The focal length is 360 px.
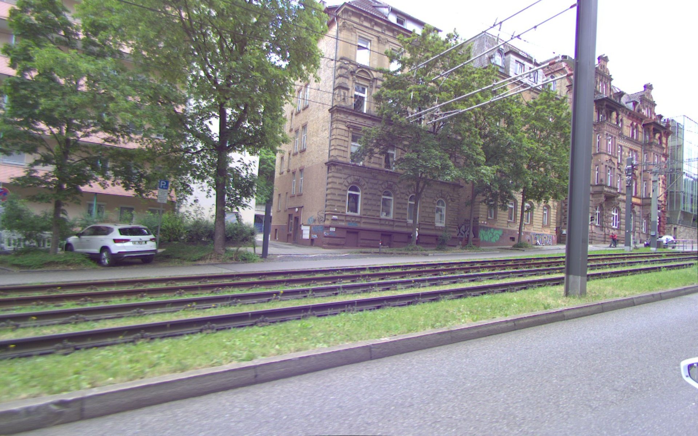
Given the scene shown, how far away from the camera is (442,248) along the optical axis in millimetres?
23310

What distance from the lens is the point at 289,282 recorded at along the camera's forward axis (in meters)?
8.68

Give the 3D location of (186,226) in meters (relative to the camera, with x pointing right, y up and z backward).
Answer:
(-9.71, -0.36, -21.05)

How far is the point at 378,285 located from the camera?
8.29 meters

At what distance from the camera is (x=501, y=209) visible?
3465 cm

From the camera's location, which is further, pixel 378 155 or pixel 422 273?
pixel 378 155

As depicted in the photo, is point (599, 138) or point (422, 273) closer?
point (422, 273)

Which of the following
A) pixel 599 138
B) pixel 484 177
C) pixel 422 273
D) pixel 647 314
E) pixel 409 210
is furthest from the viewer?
pixel 599 138

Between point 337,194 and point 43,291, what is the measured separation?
19.3 metres

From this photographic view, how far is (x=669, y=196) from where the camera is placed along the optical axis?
61.5m

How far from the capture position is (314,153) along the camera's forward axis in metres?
28.2

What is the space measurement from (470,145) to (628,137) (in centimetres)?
4045

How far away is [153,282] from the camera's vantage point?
841 centimetres

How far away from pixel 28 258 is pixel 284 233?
67.4ft

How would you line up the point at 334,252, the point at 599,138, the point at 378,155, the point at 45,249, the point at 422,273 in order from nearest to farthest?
the point at 422,273
the point at 45,249
the point at 334,252
the point at 378,155
the point at 599,138

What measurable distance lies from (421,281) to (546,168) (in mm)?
27858

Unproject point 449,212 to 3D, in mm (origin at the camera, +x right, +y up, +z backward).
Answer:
(8444, 672, -31019)

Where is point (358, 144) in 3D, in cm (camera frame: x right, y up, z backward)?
(44, 476, -2324)

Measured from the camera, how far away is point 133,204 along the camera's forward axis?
908 inches

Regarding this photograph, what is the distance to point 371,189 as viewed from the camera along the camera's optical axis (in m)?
26.9

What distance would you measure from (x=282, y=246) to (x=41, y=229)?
1161 centimetres

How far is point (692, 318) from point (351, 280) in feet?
21.8

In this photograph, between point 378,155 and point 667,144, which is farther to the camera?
point 667,144
